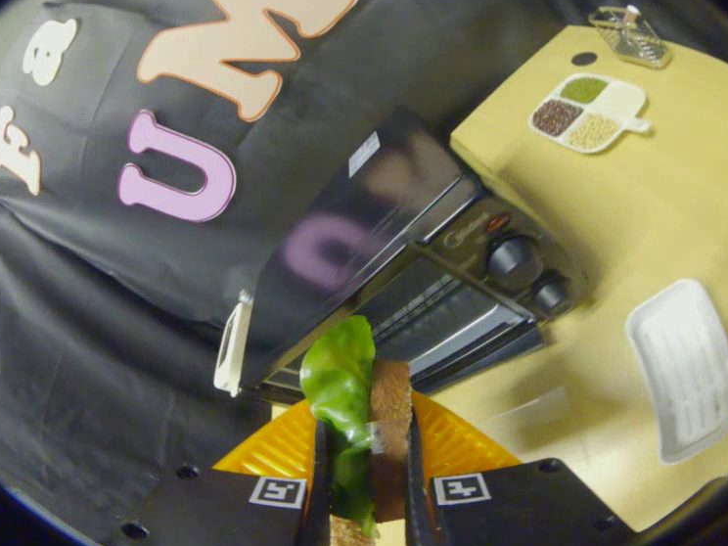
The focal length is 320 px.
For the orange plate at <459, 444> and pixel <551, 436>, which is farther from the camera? Pixel <551, 436>
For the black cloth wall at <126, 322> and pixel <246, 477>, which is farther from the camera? The black cloth wall at <126, 322>
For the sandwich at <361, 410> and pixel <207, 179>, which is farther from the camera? Pixel <207, 179>
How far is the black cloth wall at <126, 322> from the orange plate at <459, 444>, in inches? 37.9 in
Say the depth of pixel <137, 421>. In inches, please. 23.8 in
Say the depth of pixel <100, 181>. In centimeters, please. 55.9 cm
